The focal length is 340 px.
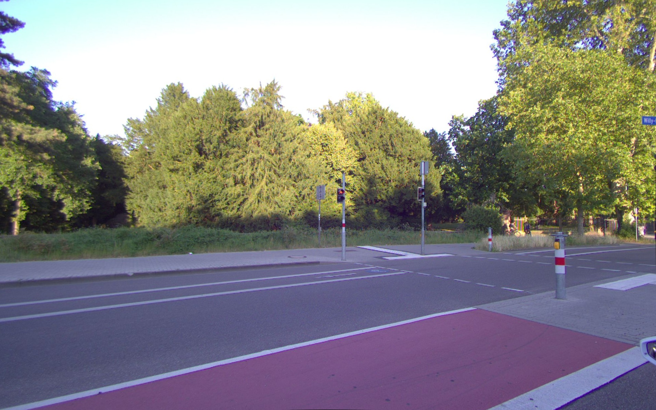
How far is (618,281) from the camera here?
8225mm

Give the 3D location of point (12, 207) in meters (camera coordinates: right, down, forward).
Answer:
(-38.64, 0.06, 40.85)

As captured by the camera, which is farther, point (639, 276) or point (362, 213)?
point (362, 213)

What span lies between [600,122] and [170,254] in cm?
3023

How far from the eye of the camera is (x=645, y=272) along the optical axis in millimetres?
9577

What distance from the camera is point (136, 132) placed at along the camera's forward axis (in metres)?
41.5

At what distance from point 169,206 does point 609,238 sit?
37.4m

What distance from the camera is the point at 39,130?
2695 centimetres

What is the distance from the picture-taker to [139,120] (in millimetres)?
41050

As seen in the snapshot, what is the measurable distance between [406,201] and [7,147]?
41.0 meters

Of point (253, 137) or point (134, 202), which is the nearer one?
point (253, 137)

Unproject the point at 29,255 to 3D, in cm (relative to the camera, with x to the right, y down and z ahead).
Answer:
(-1093, 168, 1221)

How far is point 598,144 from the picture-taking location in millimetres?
23720

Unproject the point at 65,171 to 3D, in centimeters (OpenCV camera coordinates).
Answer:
(-2874, -371, 3643)

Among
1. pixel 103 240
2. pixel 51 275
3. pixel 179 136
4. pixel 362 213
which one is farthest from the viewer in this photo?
pixel 362 213

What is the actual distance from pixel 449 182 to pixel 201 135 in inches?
1374

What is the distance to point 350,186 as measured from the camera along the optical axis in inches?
1597

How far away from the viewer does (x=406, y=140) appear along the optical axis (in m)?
39.5

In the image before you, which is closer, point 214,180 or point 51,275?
point 51,275

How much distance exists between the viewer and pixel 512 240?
19.3 metres

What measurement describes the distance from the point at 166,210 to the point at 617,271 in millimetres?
31681

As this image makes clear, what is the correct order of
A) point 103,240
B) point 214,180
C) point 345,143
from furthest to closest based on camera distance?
point 345,143 > point 214,180 > point 103,240

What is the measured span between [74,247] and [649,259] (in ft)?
72.9
